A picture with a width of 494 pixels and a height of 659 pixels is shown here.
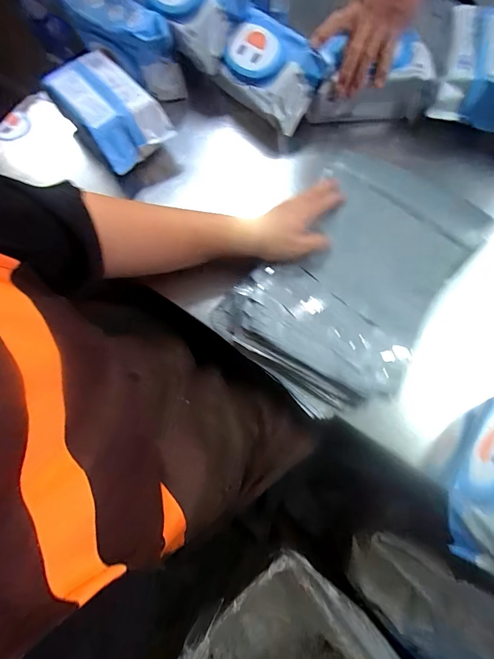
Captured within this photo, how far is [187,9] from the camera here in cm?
47.0

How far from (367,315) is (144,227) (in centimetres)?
29.0

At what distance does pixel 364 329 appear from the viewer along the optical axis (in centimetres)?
41.4

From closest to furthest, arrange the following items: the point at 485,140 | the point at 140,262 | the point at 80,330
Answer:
1. the point at 80,330
2. the point at 140,262
3. the point at 485,140

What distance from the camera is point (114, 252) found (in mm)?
406

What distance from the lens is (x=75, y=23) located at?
502 millimetres

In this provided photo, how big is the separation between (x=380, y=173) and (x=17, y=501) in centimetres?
52.8

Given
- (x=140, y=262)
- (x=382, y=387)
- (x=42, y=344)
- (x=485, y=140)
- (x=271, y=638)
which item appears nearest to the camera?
(x=42, y=344)

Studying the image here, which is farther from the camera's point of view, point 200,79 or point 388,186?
point 200,79

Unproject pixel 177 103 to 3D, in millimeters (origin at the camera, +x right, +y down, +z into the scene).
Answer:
(-114, -370, 556)

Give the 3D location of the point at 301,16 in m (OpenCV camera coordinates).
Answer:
(0.106, -0.610, 0.664)

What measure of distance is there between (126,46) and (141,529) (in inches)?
23.84

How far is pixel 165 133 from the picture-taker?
1.574 feet

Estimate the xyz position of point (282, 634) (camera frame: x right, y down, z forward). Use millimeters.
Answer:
(87, 754, 841)

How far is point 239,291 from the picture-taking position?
441 millimetres

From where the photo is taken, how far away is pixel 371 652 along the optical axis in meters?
0.45

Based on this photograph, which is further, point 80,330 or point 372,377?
point 372,377

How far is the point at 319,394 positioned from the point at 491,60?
510mm

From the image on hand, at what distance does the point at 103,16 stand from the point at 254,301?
18.22 inches

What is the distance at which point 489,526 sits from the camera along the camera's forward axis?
302 mm

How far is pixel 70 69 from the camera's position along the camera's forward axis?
46.9 centimetres

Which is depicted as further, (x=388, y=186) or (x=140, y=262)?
(x=388, y=186)

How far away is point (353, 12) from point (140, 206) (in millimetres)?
387
